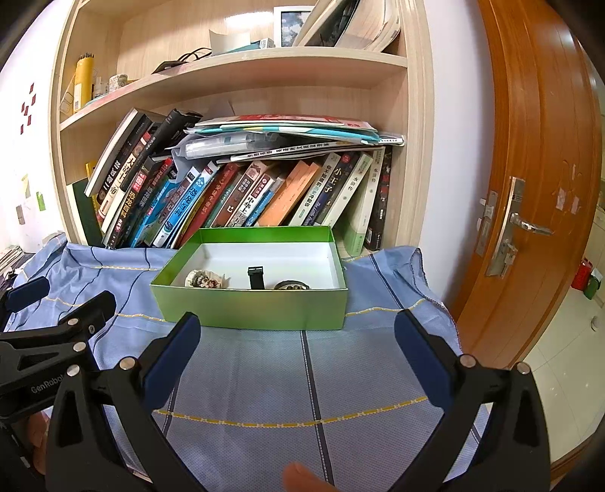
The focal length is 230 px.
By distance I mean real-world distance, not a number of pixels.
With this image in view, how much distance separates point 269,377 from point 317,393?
0.199 ft

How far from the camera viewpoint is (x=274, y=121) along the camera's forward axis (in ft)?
1.04

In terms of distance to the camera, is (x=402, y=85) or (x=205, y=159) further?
(x=205, y=159)

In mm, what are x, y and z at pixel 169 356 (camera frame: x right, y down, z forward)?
(-50, 42, 73)

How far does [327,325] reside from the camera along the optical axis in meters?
0.30

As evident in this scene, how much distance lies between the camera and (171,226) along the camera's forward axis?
46.6 cm

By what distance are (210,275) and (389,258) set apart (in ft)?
1.10

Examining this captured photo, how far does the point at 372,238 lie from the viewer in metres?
0.49

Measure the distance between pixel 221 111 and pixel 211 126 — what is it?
243 millimetres

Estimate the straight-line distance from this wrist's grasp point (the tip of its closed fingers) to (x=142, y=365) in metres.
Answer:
0.09

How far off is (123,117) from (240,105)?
1.224ft

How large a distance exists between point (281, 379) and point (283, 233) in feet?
0.93

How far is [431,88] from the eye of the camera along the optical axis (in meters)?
0.26

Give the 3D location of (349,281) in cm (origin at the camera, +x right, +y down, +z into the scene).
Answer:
(9.2, 6.3, 41.3)

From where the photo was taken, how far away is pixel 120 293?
1.191 feet

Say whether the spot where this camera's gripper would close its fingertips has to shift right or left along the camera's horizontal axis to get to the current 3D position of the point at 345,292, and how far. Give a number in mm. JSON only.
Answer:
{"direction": "right", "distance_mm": 55}

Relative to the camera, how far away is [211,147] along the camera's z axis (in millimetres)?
355

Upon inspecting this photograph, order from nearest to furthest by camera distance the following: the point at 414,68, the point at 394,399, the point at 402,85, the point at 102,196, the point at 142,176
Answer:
the point at 394,399 < the point at 414,68 < the point at 402,85 < the point at 142,176 < the point at 102,196

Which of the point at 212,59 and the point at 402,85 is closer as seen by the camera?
the point at 212,59

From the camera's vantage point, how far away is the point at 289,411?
20.3 centimetres

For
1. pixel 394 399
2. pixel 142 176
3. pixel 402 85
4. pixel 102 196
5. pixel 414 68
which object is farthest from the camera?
pixel 102 196

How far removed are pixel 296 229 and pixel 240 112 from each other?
345mm

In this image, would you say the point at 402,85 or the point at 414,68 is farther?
the point at 402,85

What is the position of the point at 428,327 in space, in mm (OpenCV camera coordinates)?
(191, 118, 290)

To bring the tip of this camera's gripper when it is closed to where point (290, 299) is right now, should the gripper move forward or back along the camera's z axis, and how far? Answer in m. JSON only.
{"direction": "forward", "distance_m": 0.153}

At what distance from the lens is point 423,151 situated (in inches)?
12.33

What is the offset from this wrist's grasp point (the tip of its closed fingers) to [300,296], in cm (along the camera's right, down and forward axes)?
(0.1, 2.5, 15.1)
